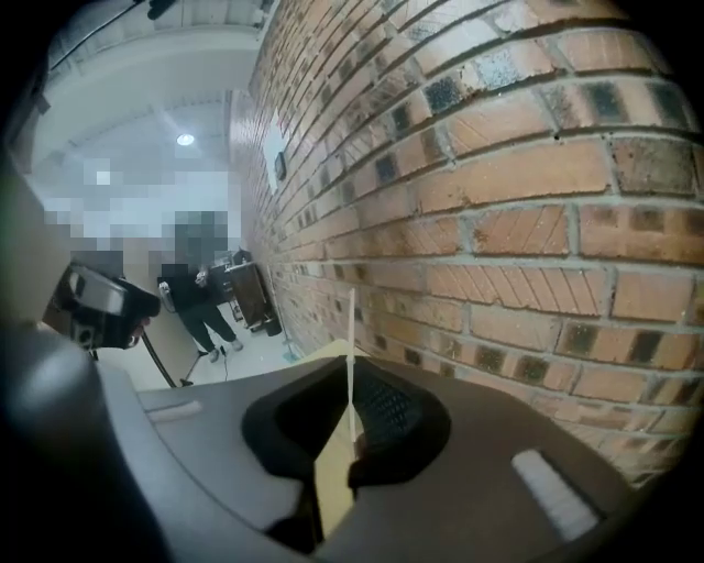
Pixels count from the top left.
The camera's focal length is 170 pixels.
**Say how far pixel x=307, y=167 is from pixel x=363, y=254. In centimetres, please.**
About 31.4 centimetres, straight-line.

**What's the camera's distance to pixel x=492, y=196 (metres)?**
The camera is 0.142 metres from pixel x=492, y=196.

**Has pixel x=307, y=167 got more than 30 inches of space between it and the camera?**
no

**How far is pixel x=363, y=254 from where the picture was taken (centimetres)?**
The depth is 35.5 centimetres.

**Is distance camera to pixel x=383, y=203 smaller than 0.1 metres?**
no

